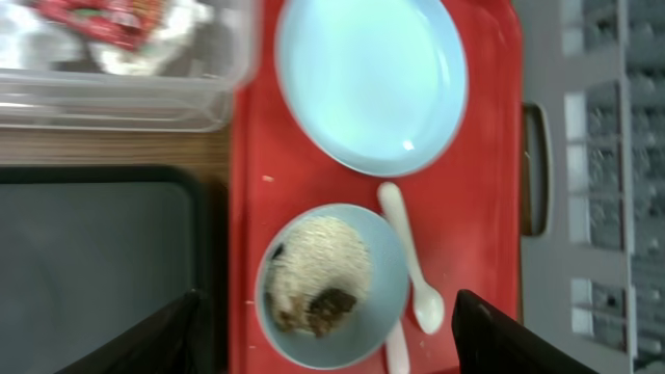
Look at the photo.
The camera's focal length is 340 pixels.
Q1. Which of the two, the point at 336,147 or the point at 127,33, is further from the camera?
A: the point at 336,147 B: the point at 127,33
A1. A: the point at 336,147

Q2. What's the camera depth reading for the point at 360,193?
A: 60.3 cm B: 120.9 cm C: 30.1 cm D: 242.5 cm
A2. C: 30.1 cm

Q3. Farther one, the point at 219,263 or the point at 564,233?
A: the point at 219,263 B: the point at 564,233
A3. B: the point at 564,233

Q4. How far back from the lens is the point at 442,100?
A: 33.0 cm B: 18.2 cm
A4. A: 33.0 cm

